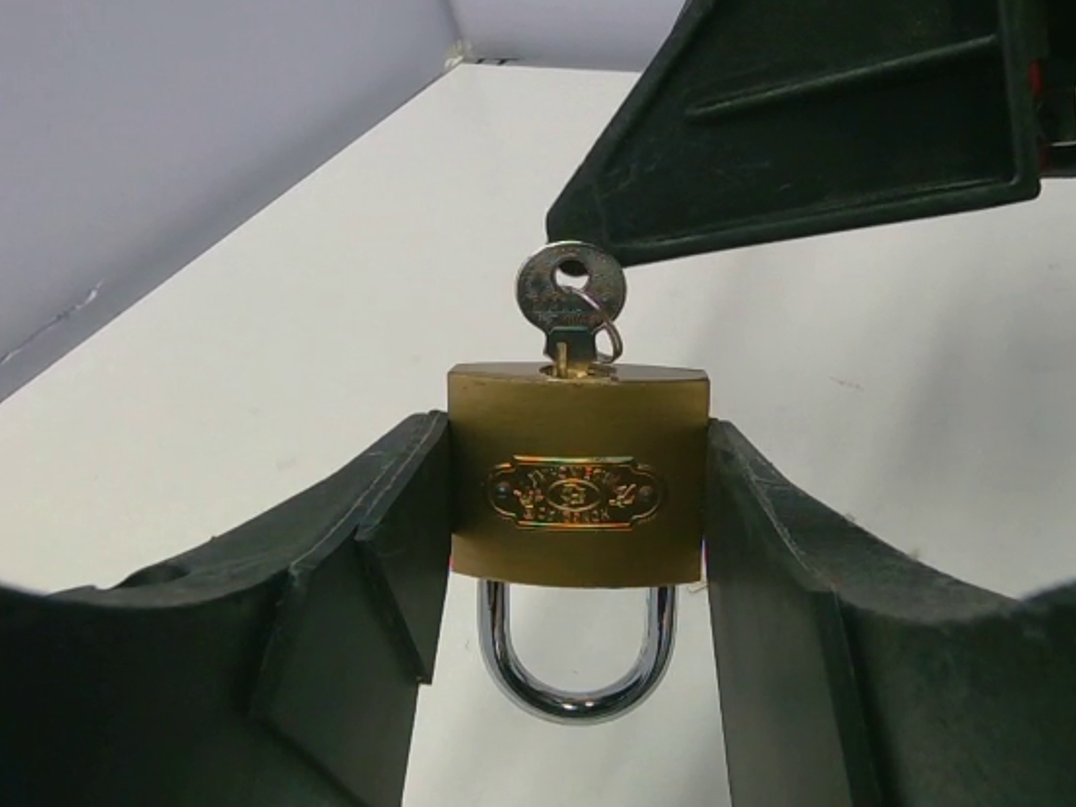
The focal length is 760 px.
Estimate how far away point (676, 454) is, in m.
0.136
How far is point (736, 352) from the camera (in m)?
0.390
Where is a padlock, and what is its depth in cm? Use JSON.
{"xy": [580, 448], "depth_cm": 13.5}
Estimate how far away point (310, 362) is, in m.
0.456
